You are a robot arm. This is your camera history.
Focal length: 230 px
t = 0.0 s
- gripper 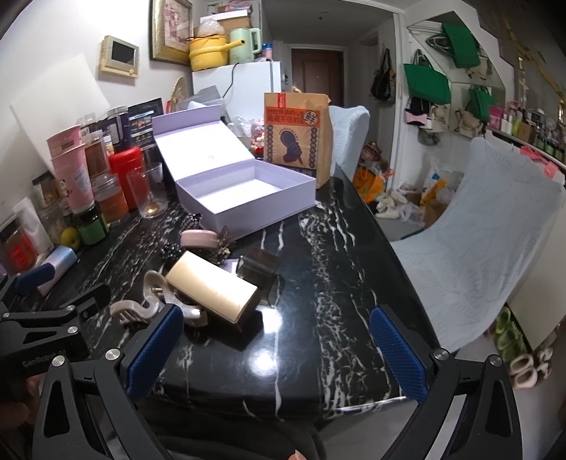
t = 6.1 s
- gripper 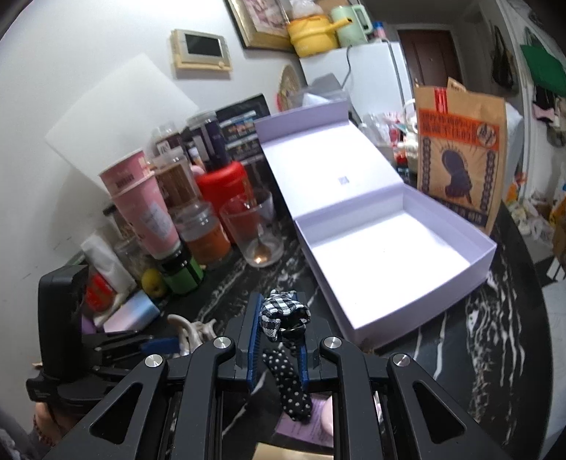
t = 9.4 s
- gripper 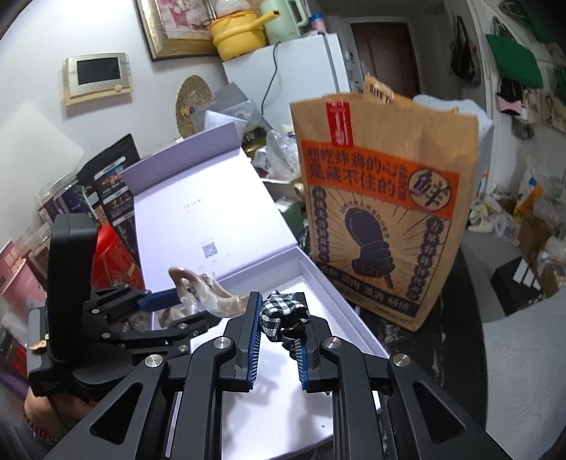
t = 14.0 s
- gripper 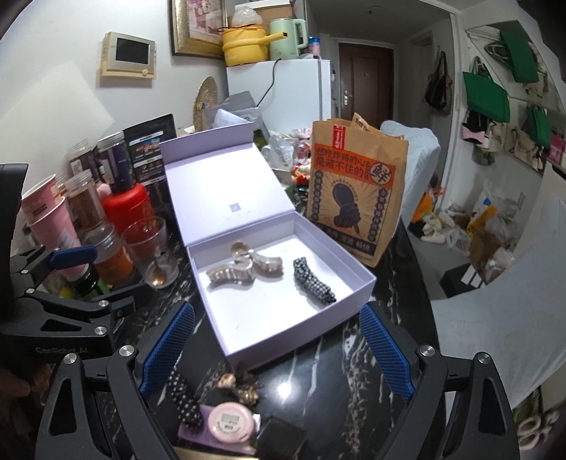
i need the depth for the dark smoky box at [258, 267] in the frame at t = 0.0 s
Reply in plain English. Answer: The dark smoky box at [258, 267] in the frame at t = 0.0 s sits about 259mm away.
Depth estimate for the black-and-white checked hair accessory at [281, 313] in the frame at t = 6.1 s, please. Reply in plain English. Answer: Estimated at 95mm.
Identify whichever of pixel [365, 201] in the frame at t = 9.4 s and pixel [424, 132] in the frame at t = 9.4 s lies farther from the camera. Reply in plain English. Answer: Pixel [365, 201] in the frame at t = 9.4 s is the more distant one.
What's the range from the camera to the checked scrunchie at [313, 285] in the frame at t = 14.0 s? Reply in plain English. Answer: About 318mm from the camera.
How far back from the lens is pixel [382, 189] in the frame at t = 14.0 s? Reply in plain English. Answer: Approximately 315mm.
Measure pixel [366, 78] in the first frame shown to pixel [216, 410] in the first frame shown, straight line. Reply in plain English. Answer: Straight line: 3360mm.
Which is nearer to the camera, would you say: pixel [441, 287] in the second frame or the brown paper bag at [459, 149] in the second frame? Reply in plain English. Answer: That would be pixel [441, 287] in the second frame.
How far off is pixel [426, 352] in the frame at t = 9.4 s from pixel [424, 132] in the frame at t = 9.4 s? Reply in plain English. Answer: 222mm or so.
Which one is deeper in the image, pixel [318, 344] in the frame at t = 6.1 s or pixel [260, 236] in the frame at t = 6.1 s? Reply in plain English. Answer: It would be pixel [260, 236] in the frame at t = 6.1 s.
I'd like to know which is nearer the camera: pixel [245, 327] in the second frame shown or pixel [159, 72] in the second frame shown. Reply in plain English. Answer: Pixel [245, 327] in the second frame shown is closer.
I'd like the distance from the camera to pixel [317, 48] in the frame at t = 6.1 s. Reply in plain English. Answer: It's about 813mm away.
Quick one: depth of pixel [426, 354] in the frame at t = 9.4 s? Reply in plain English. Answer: Looks like 186mm.
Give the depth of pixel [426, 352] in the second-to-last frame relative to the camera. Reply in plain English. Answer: That's 188mm.
